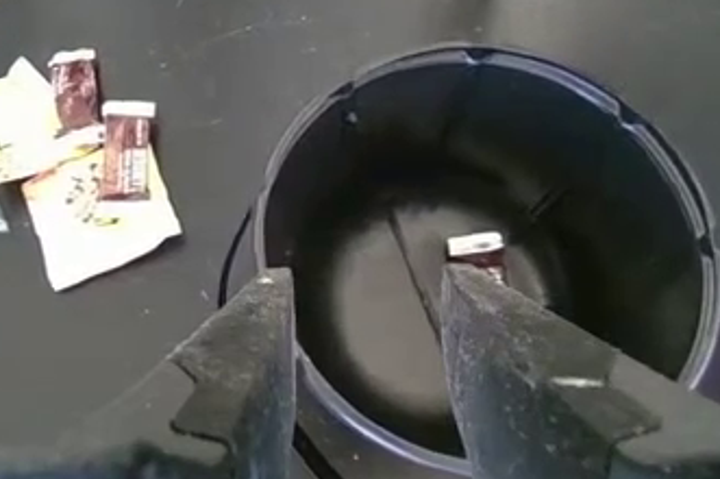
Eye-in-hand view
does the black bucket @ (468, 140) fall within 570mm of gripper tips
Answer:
yes
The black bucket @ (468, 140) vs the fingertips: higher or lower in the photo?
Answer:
higher
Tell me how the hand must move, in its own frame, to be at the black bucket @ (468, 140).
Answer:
right by 79mm; down by 51mm; forward by 259mm
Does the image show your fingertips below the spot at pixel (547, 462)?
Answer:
no
